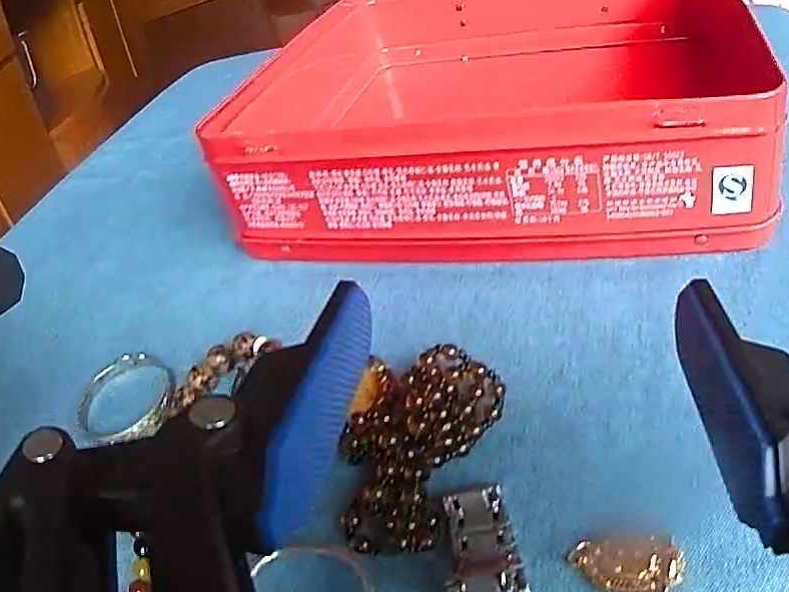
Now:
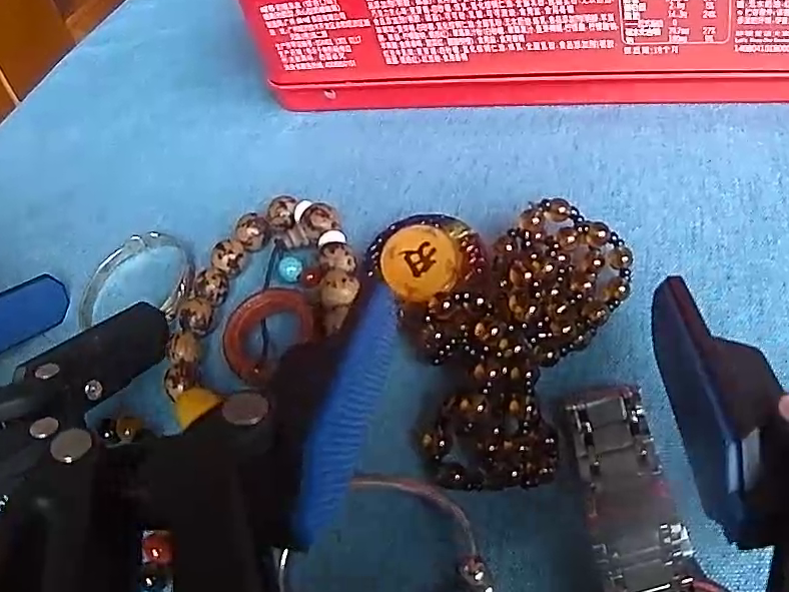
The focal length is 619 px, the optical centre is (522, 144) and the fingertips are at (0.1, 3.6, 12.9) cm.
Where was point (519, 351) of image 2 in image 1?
[412, 456]
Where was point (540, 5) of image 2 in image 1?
[445, 185]
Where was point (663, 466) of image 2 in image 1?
[516, 542]
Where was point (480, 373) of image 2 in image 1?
[382, 471]
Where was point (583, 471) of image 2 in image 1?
[455, 545]
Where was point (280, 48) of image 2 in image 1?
[244, 209]
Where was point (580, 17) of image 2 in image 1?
[477, 194]
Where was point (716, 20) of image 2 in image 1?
[588, 194]
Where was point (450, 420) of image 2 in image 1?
[360, 504]
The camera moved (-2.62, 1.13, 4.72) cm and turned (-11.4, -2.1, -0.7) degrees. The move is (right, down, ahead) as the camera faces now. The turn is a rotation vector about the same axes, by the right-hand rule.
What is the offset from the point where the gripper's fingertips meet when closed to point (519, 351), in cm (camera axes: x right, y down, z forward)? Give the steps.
Same point in image 1: (412, 456)
Lens distortion: too large to triangulate
Depth by eye ≈ 12.9 cm
Right of the camera ≈ -0.1 cm
Down from the camera ≈ 4.5 cm
Offset = (right, down, depth) - fingertips = (-0.1, 4.5, 12.9) - (0.1, 3.6, 12.9) = (-0.2, 0.9, 0.0) cm
Between the fingers? yes
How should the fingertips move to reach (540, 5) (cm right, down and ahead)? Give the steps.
Same point in image 1: (445, 185)
Lens distortion: small
Corrected for the turn = (445, 185) rotated by (11.4, 2.1, 0.7) degrees = (468, 61)
Parallax in x = 468 - 540 = -72 px
Pixels from centre = 468 - 522 = -54 px
Depth = (focal length · move right - pixels from centre · move ahead) / parallax = (619 · (-2.62) - (-54) · 4.72) / (-72) = (-1621.78 - (-254.88)) / (-72) = -1366.9 / (-72) = 19.0 cm
Right of the camera = (x - centre x) · depth / focal length = (540 - 522) · 19.0 / 619 = 0.6 cm
Down from the camera = (y - centre y) · depth / focal length = (5 - 144) · 19.0 / 619 = -4.3 cm
Offset = (right, down, depth) - fingertips = (0.6, -4.3, 19.0) - (0.1, 3.6, 12.9) = (0.5, -7.9, 6.1) cm
Between the fingers? no
